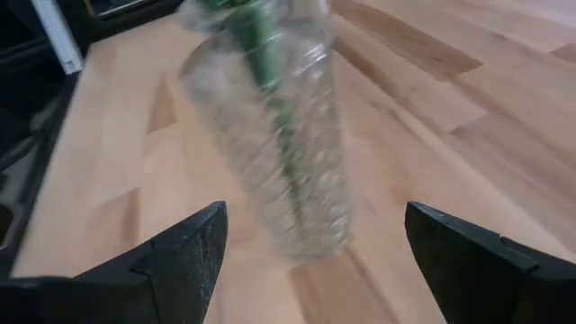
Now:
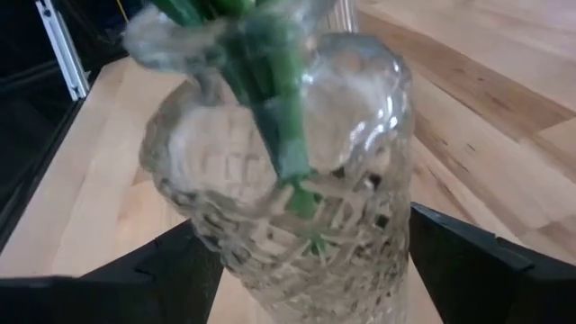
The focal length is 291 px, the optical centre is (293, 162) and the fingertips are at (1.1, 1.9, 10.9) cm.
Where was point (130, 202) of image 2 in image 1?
[149, 145]
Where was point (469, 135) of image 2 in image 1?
[412, 80]
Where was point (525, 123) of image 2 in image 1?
[449, 70]
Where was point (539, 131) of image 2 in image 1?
[457, 75]
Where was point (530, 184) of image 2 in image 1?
[448, 107]
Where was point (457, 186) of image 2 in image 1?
[403, 113]
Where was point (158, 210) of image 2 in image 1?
[176, 147]
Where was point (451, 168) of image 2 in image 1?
[399, 102]
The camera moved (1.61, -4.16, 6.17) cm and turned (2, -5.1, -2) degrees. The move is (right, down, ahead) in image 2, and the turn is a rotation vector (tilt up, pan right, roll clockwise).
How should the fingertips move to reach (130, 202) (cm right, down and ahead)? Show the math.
In image 1: (149, 145)
Lens distortion: small
Corrected for the turn = (149, 145) rotated by (-2, 5.1, 2) degrees = (181, 151)
Shift in x = 181 - 130 = 51 px
Pixels from centre = 181 - 293 = -112 px
Depth = (focal length · move right - pixels from centre · move ahead) / shift = (291 · 1.61 - (-112) · 6.17) / 51 = (468.51 - (-691.04)) / 51 = 1159.55 / 51 = 22.7 cm
Right of the camera ≈ -12.9 cm
Down from the camera ≈ 3.1 cm
Offset = (right, down, depth) - fingertips = (-12.9, 3.1, 22.7) - (1.1, 1.9, 10.9) = (-14.0, 1.2, 11.8) cm
Would closing now pinch that exact spot? no
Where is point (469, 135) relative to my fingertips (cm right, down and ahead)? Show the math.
In image 1: (412, 80)
Lens distortion: small
Corrected for the turn = (412, 80) rotated by (-2, 5.1, 2) degrees = (445, 92)
Shift in y = 92 - 135 = -43 px
Pixels from centre = 92 - 162 = -70 px
Depth = (focal length · move down - pixels from centre · move ahead) / shift = (291 · (-4.16) - (-70) · 6.17) / (-43) = (-1210.56 - (-431.9)) / (-43) = -778.66 / (-43) = 18.1 cm
Right of the camera ≈ 11.1 cm
Down from the camera ≈ -1.7 cm
Offset = (right, down, depth) - fingertips = (11.1, -1.7, 18.1) - (1.1, 1.9, 10.9) = (10.0, -3.6, 7.2) cm
Would closing now pinch that exact spot? no
